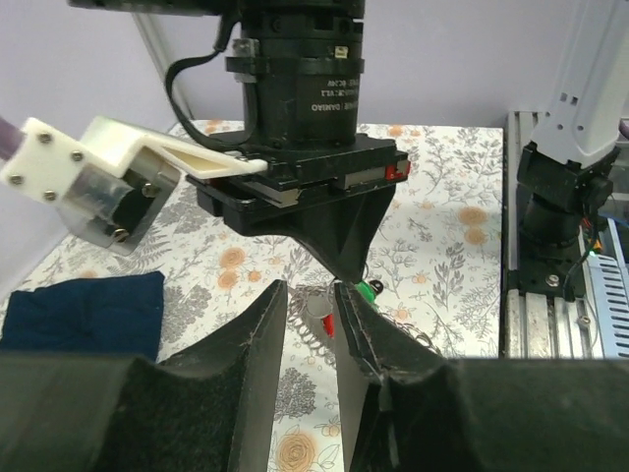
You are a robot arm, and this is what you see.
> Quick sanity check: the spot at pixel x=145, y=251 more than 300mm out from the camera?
Yes
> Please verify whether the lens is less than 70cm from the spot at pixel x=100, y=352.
Yes
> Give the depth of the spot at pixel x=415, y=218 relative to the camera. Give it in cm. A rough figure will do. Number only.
56
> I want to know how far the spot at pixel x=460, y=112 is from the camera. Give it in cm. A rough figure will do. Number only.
75
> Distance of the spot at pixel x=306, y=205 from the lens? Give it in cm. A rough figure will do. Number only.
18
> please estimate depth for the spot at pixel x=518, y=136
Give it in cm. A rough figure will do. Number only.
66
